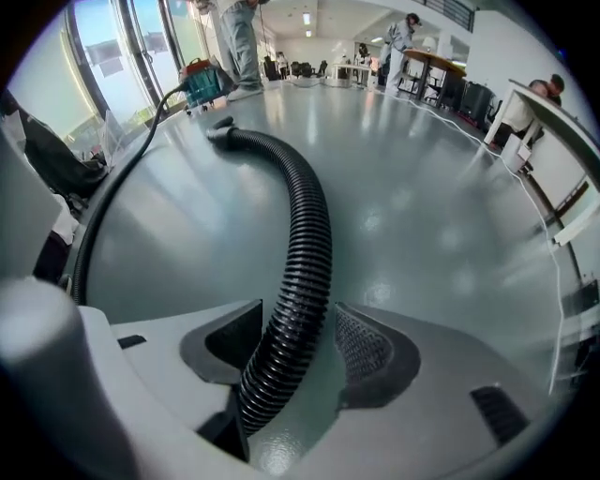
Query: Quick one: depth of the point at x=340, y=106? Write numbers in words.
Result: Forty-six centimetres
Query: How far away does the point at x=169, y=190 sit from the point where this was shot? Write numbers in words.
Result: Twenty-six centimetres
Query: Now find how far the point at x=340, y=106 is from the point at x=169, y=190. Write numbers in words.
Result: Sixty-nine centimetres
